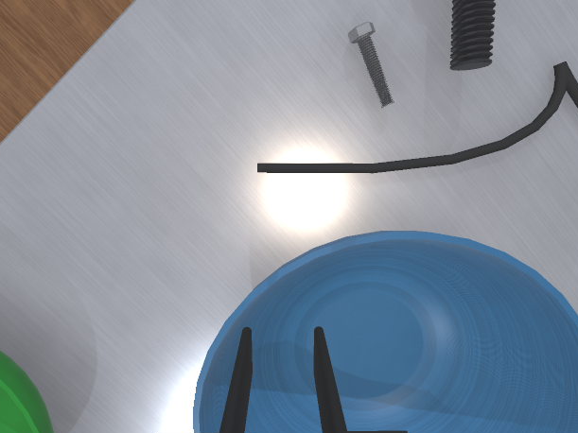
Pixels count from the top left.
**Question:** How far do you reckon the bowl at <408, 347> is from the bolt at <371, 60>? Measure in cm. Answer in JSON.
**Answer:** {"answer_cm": 17.6}

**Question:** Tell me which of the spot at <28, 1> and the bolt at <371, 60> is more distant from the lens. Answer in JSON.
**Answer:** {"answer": "spot at <28, 1>"}

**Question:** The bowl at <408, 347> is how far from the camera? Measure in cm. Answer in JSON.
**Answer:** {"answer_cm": 22.8}

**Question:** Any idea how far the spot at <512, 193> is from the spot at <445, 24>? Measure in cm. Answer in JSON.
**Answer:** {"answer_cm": 10.6}

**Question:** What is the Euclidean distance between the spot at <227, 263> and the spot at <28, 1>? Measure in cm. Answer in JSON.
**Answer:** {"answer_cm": 127.2}

